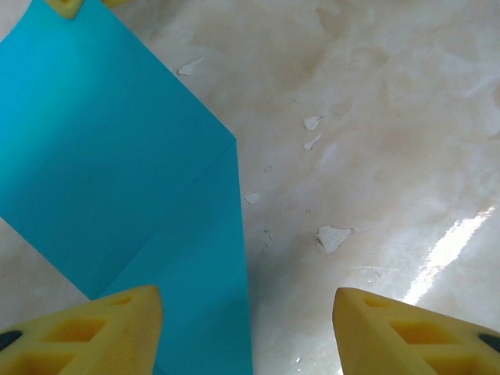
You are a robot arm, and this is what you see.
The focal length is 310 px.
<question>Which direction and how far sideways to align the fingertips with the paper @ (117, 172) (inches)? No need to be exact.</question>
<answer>2 in left</answer>
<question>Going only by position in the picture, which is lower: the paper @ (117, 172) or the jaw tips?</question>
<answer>The jaw tips</answer>
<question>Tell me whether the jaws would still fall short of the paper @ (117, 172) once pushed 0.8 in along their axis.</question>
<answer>Yes</answer>
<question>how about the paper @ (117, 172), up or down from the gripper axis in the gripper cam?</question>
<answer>Up</answer>
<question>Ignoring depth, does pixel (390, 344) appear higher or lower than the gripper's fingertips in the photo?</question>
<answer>Lower</answer>
